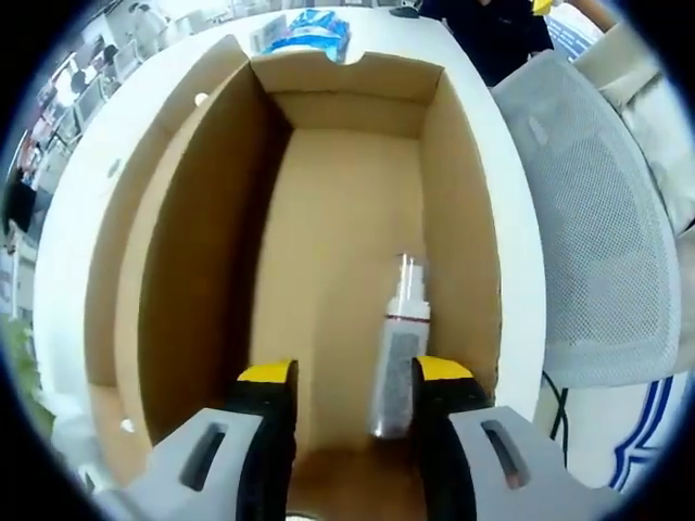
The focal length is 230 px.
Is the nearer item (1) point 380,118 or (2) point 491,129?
(1) point 380,118

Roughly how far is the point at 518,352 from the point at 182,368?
25.2 centimetres

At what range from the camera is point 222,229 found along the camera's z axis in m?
0.135

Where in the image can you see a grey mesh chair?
(603,217)

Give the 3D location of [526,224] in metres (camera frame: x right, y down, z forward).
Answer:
(0.177, -0.036, 0.188)

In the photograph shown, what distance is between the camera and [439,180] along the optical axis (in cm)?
14.7

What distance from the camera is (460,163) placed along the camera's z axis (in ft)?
0.369

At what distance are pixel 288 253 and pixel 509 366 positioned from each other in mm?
210

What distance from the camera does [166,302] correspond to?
0.281ft

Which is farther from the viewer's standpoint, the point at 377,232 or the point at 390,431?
the point at 377,232

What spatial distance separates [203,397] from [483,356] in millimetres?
160

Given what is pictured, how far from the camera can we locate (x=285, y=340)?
5.85 inches

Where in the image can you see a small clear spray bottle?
[397, 347]

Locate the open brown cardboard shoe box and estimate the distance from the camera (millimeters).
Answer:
(206, 250), 120 millimeters

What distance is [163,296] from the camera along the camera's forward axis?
8.3 centimetres

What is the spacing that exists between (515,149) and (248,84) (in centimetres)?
30.4

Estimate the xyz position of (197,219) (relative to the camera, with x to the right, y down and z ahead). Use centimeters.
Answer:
(-9.2, -2.2, 10.9)

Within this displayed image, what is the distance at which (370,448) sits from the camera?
0.127m

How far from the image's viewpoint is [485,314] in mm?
84

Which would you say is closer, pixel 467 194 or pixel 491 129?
pixel 467 194
